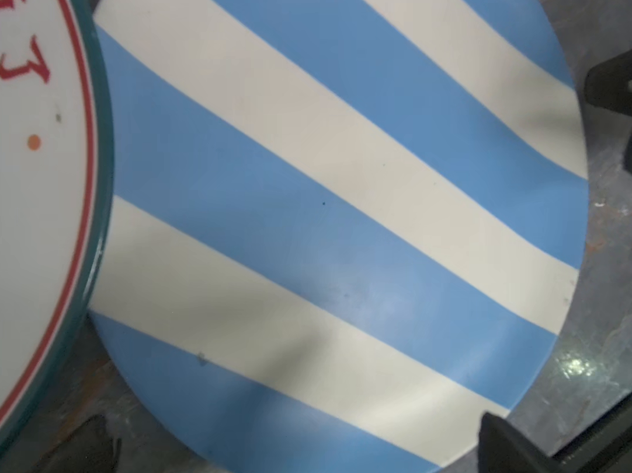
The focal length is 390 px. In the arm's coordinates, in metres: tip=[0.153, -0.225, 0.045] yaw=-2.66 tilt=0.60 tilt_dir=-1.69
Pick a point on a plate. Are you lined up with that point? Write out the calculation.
Plate: at (337, 277)
Spot straight below the gripper: (250, 373)
Offset right in the picture ≈ 0.033 m
Offset up in the picture ≈ 0.028 m
Picture right, in the arm's axes = (cos(yaw), sin(yaw)) = (cos(-2.66), sin(-2.66)) = (-0.886, -0.463)
Picture up, in the arm's axes = (-sin(yaw), cos(yaw)) = (0.463, -0.886)
Move = offset right * picture right + offset up * picture up = 0.033 * (-0.886, -0.463) + 0.028 * (0.463, -0.886) = (-0.016, -0.040) m
Target = tip + move = (0.153, -0.225) + (-0.016, -0.040) = (0.137, -0.265) m
Distance to move = sqrt((-0.016)^2 + (-0.040)^2) = 0.043 m
Lined up (within 0.02 m)? 0.043 >= 0.02, so no
